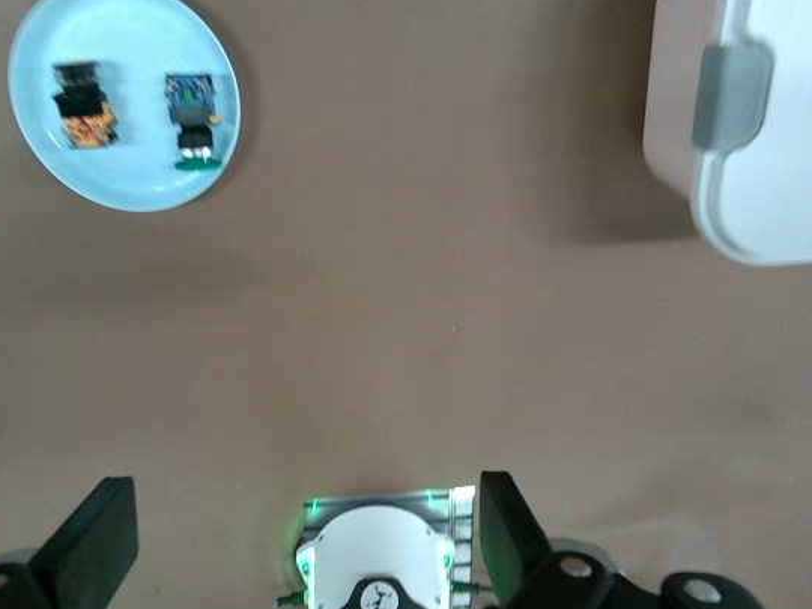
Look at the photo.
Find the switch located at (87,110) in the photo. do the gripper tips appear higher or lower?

lower

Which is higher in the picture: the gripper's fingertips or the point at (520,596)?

the gripper's fingertips

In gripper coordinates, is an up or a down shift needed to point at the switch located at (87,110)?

up

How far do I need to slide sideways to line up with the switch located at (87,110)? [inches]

left by 7.9 in

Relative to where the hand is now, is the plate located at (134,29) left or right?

left

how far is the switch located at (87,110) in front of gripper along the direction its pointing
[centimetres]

31.8 cm

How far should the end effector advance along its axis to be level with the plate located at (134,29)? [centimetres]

32.3 cm

